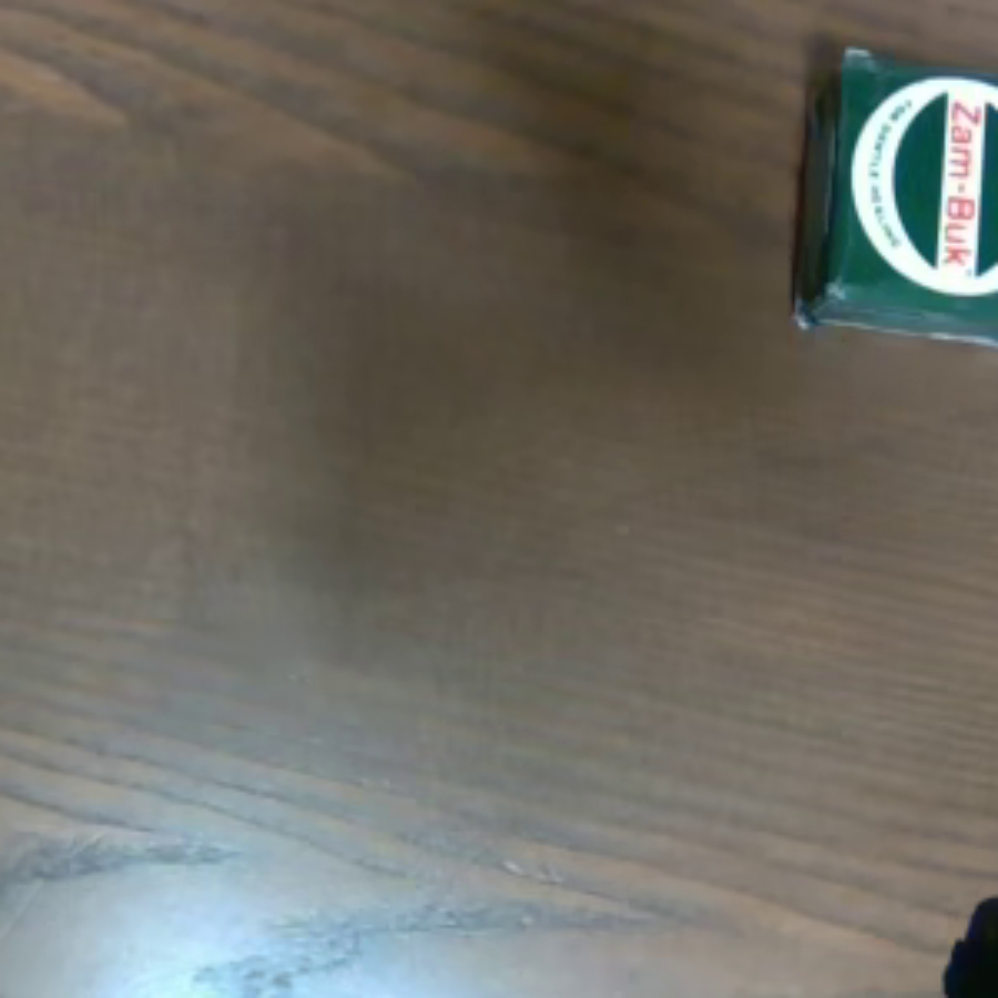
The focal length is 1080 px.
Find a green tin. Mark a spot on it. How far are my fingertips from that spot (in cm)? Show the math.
Where the fingertips would meet: at (415, 964), depth: about 9.5 cm
Green tin: at (943, 148), depth: about 26.5 cm
Forward = object depth - fingertip depth = 26.5 - 9.5 = 17.0 cm
Right of the fingertips: about 12.9 cm
Down from the fingertips: about -14.1 cm
Straight-line distance = sqrt(forward^2 + right^2 + down^2) = sqrt(17.0^2 + 12.9^2 + (-14.1)^2) = 25.6 cm
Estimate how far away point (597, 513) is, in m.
0.28
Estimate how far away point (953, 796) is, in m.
0.28
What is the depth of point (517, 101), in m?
0.29
